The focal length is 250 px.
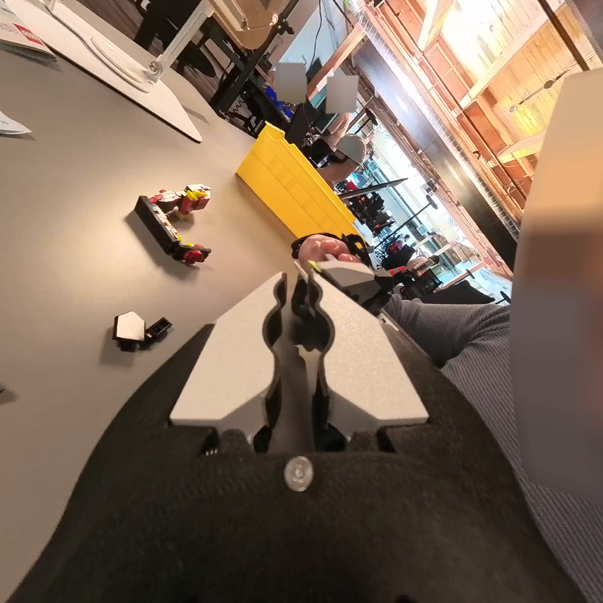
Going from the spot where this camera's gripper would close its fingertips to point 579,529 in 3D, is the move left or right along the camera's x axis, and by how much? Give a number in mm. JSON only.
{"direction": "right", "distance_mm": 193}

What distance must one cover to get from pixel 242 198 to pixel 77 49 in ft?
0.79

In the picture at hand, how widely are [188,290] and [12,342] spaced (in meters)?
0.11

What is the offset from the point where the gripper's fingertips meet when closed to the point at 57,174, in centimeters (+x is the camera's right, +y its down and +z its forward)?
(-17.1, -7.4, 2.5)

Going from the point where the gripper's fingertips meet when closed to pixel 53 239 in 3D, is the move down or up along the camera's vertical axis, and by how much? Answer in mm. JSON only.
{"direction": "up", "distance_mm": 21}

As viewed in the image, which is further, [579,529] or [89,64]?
[89,64]

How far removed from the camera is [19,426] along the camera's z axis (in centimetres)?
9.7

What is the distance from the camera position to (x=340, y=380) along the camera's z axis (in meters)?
0.07

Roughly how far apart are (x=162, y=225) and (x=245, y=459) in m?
0.21

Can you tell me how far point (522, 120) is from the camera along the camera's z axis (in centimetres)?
402.3

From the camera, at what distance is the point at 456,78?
4.60 m

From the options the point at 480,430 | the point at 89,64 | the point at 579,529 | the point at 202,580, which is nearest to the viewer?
the point at 202,580

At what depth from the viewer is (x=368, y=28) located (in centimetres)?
457.6

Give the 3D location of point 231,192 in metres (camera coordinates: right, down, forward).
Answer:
(-0.113, -0.175, 0.406)

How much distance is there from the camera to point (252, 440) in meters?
0.17

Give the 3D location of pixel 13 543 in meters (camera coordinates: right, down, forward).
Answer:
(-0.093, 0.078, 0.082)

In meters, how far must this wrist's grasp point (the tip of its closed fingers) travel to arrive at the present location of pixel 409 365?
0.09

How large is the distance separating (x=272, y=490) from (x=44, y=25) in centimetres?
48.6

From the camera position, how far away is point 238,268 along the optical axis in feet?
0.94

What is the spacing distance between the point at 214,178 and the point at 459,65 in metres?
6.47

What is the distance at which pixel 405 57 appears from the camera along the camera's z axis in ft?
15.03

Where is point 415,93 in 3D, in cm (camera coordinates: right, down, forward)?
(216.6, -397.0, 482.7)

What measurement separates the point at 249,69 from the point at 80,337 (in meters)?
0.99

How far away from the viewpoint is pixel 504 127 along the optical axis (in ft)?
14.60

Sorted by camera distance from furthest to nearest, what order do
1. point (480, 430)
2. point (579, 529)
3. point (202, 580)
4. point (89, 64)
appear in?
point (89, 64) > point (579, 529) > point (480, 430) > point (202, 580)

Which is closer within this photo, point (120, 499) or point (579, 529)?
point (120, 499)
